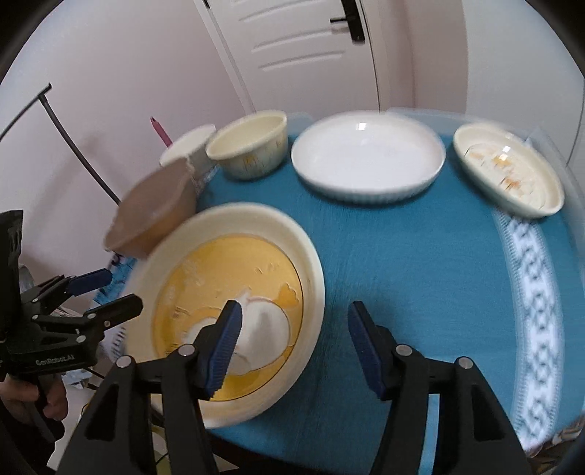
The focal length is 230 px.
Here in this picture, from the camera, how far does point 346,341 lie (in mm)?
151

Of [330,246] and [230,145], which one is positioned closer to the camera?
[330,246]

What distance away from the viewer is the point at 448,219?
0.177 metres

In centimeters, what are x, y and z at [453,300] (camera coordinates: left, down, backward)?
(-12.8, 4.0, -14.0)

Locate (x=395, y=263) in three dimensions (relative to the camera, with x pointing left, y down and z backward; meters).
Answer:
(-0.087, 0.012, -0.172)

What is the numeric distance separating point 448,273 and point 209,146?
0.320 metres

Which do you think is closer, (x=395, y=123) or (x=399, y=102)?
(x=395, y=123)

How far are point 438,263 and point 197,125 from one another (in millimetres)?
1113

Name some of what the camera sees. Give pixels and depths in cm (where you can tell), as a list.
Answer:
- small table (420, 263): 16.5 cm
- white deep plate (369, 154): 25.0 cm
- small cream patterned plate (512, 171)

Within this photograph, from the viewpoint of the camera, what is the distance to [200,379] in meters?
0.063

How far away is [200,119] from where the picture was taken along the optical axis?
90.0cm

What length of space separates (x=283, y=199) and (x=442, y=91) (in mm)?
616

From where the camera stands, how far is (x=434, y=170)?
18.8cm

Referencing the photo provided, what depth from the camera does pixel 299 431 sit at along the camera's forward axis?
120mm

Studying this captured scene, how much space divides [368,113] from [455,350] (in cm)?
30.1

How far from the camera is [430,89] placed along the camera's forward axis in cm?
51.4

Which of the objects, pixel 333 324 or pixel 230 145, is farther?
pixel 230 145

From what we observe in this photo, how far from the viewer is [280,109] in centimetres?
116.1
